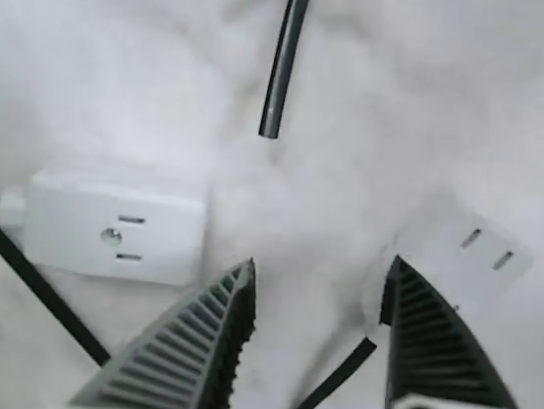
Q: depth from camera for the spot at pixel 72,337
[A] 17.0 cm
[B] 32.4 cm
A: [A] 17.0 cm
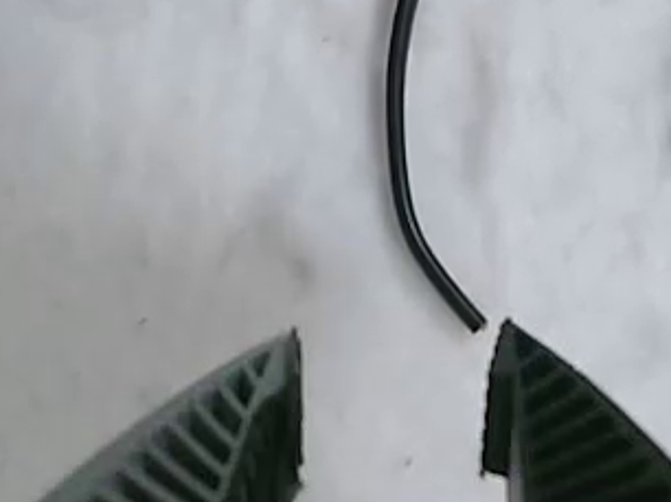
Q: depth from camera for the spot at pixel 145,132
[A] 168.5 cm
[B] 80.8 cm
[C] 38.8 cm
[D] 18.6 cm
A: [D] 18.6 cm
